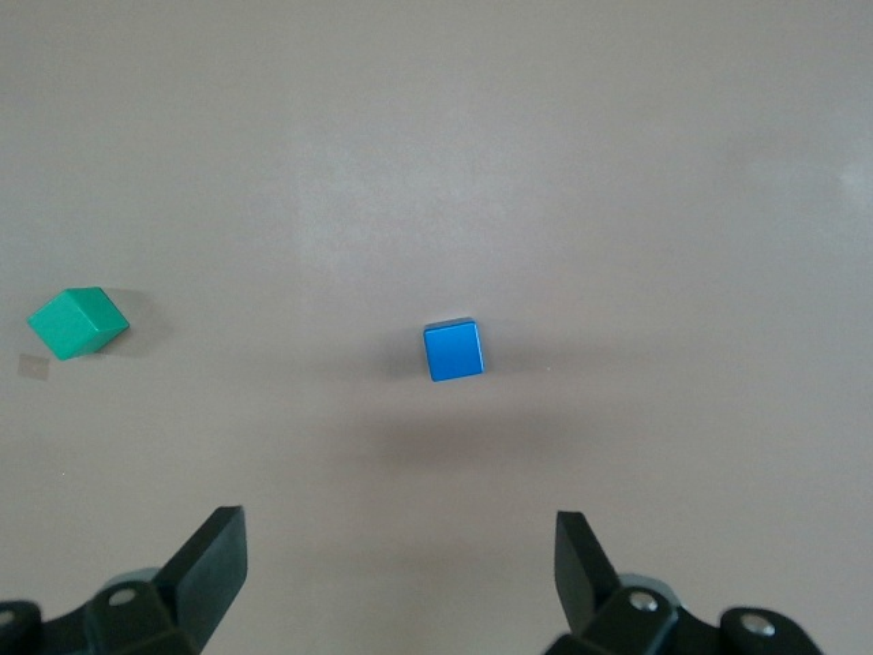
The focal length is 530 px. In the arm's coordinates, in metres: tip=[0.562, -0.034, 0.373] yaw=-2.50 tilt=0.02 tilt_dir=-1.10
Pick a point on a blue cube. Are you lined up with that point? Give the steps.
Blue cube: at (453, 350)
Where the gripper would land: (424, 353)
Offset right in the image ≈ 0.028 m
Offset up in the image ≈ 0.010 m
Image right, in the arm's axes = (cos(yaw), sin(yaw)) = (cos(-2.50), sin(-2.50)) = (-0.801, -0.598)
Image up, in the arm's axes = (-sin(yaw), cos(yaw)) = (0.598, -0.801)
Move = offset right × image right + offset up × image up = 0.028 × (-0.801, -0.598) + 0.010 × (0.598, -0.801) = (-0.016, -0.025) m
Goal = tip + move = (0.562, -0.034) + (-0.016, -0.025) = (0.546, -0.059) m
Distance to move = √((-0.016)² + (-0.025)²) = 0.030 m
Lined up (within 0.02 m)? 0.030 ≥ 0.02, so no
